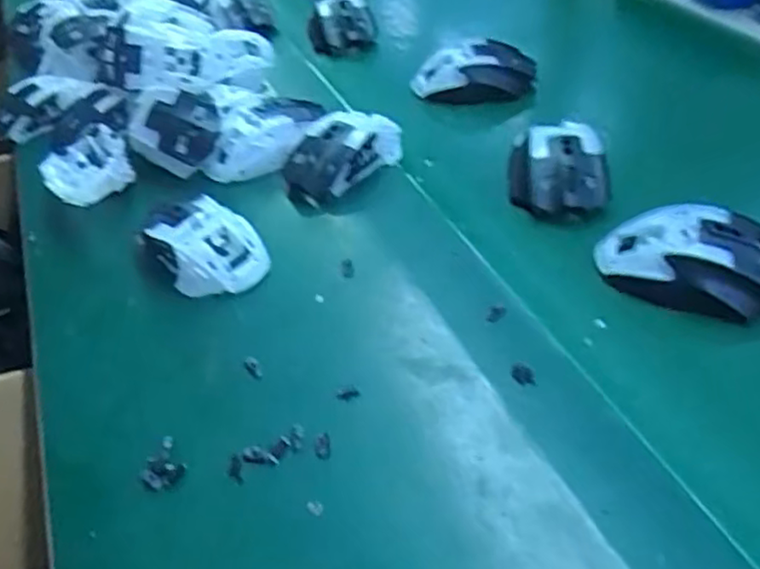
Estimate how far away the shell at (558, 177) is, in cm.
51.1
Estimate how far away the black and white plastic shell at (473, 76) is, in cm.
64.4
